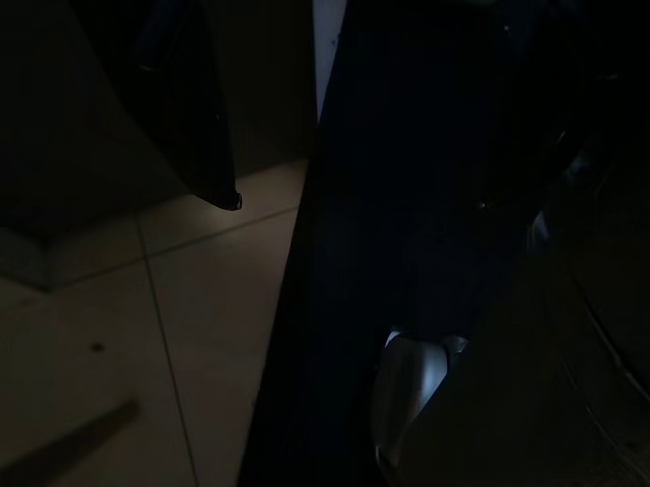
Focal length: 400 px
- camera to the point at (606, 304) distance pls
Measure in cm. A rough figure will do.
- 9 centimeters
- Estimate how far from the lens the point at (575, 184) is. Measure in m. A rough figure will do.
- 0.09 meters
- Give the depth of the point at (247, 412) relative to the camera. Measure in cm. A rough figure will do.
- 60 centimeters
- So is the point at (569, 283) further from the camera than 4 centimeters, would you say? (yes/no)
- Yes
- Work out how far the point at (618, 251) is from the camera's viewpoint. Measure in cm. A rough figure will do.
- 9 centimeters
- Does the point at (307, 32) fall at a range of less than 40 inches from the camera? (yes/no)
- Yes
